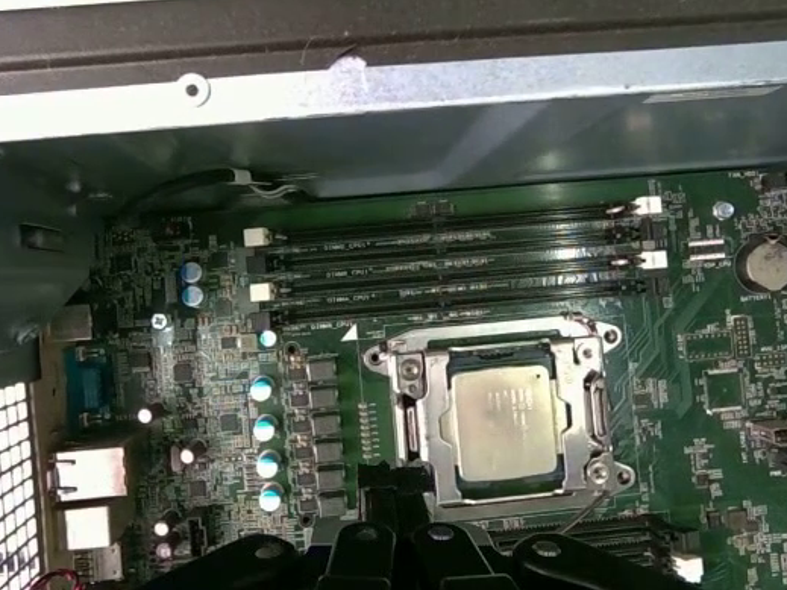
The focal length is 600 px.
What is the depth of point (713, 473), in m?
0.24
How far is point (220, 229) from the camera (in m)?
0.23
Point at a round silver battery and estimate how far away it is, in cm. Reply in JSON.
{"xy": [768, 261], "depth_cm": 23.6}
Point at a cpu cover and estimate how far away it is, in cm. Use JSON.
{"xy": [419, 407], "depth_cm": 22.8}
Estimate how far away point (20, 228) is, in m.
0.14
